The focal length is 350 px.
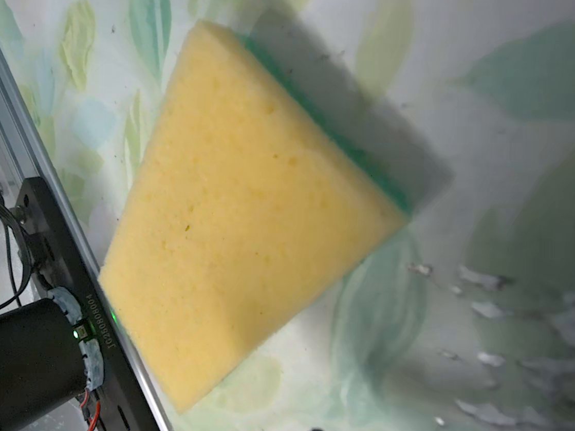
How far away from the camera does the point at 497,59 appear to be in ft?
0.27

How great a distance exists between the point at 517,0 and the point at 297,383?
0.11 meters

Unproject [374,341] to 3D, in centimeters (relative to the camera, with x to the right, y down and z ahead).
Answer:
(2.4, 3.5, 10.5)

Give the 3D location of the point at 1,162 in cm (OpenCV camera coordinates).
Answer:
(-21.3, -3.8, 22.7)

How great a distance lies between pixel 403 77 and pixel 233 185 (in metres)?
0.05

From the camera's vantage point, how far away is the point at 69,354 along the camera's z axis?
0.563 feet

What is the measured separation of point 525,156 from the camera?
8.2 cm

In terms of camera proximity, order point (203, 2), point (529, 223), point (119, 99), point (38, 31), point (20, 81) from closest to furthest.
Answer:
1. point (529, 223)
2. point (203, 2)
3. point (119, 99)
4. point (38, 31)
5. point (20, 81)

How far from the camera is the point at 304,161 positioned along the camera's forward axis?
0.276ft

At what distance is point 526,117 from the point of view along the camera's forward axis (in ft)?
0.27

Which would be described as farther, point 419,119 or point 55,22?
point 55,22

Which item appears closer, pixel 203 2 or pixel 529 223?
pixel 529 223

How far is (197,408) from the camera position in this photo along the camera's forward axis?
15.9 centimetres

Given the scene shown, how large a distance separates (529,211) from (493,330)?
2.7 cm

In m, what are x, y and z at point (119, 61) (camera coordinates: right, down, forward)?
(-0.071, -0.061, 0.141)

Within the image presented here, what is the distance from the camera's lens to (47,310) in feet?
0.58

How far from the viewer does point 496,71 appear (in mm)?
83

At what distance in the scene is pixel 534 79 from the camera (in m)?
0.08

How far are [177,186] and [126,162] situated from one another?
61 millimetres

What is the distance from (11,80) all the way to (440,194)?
25.1cm

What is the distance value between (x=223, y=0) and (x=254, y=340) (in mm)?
98

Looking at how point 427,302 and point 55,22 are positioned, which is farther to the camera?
point 55,22

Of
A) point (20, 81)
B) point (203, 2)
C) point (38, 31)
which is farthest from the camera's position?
point (20, 81)
